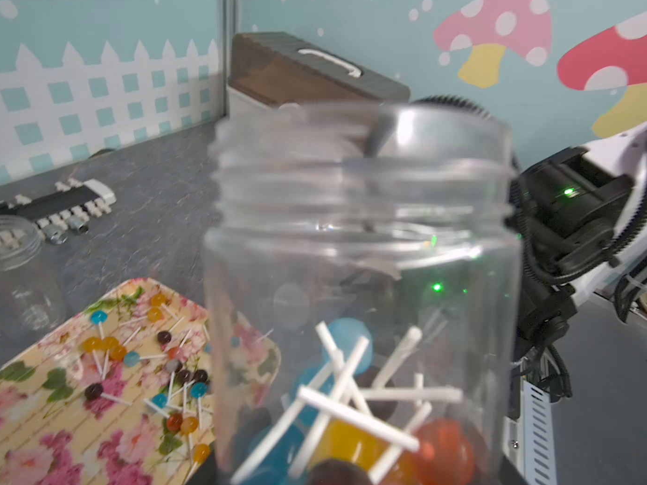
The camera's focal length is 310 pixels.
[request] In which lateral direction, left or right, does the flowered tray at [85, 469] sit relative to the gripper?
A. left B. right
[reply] A
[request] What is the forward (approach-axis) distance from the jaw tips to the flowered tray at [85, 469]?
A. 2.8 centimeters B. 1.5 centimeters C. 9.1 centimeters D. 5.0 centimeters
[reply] C
